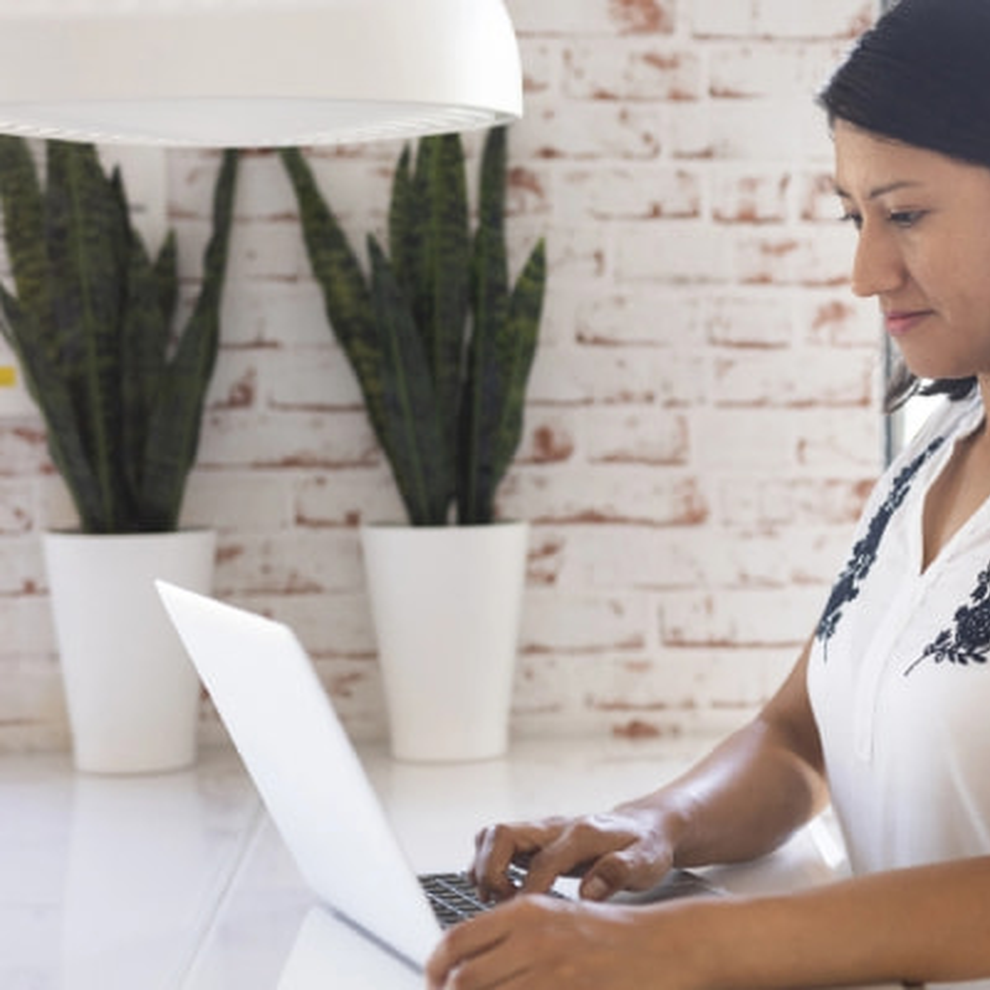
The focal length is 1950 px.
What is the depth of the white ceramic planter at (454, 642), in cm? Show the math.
Edge pixels: (444, 526), (444, 763)
True size ~ 33.7 cm
Size in the image = 763 - 526 = 237 px
Depth = focal length * true size / size in the image = 1950 * 33.7 / 237 = 277.3 cm
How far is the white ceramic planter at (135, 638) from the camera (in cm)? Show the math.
Edge pixels: (128, 533), (128, 774)
True size ~ 33.6 cm
Size in the image = 774 - 533 = 241 px
Depth = focal length * true size / size in the image = 1950 * 33.6 / 241 = 271.9 cm
